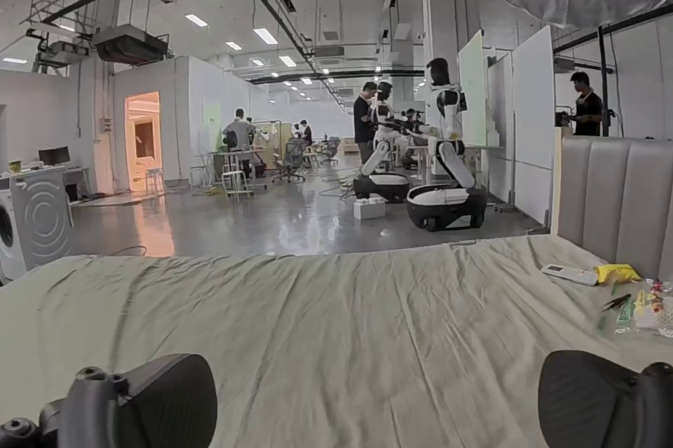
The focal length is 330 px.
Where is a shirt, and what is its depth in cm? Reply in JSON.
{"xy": [364, 133], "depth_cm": 458.7}
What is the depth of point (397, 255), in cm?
97.9
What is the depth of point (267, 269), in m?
0.888
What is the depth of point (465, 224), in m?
2.865
